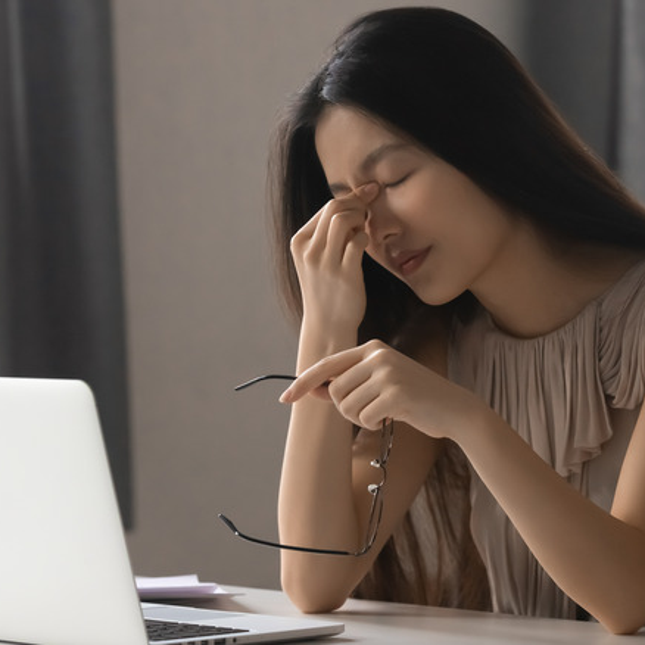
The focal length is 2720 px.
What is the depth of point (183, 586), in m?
2.648
